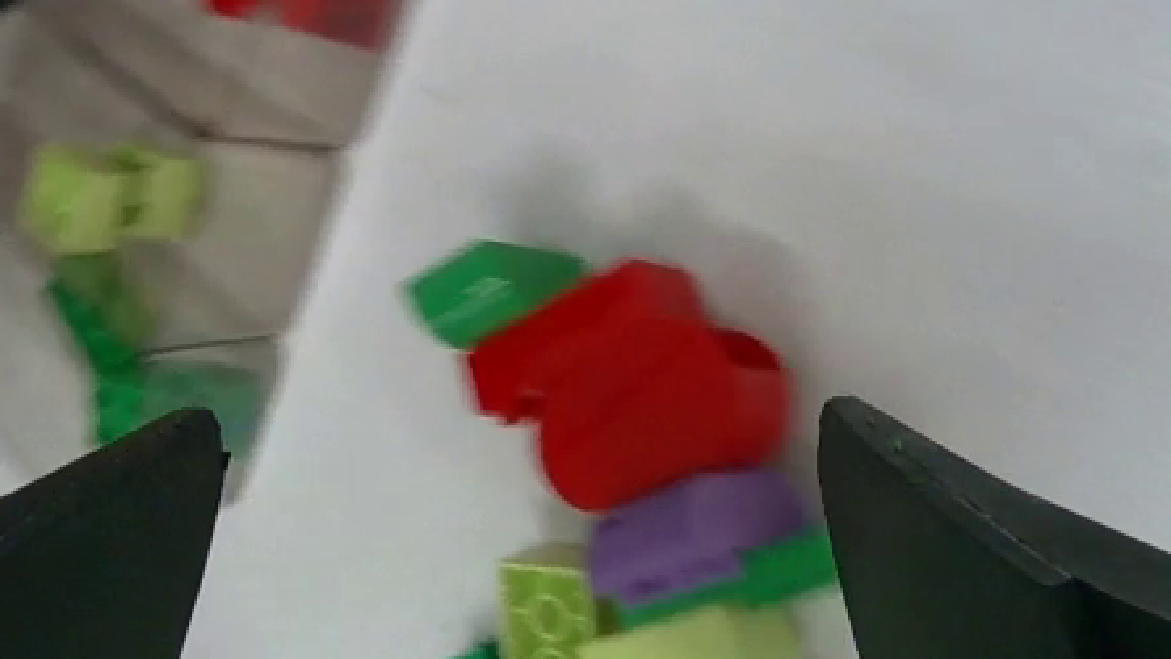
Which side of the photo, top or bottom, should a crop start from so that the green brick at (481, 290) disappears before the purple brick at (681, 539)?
Top
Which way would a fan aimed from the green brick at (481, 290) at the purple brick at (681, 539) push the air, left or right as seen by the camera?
Right
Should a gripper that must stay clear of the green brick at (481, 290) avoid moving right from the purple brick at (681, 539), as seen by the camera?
No
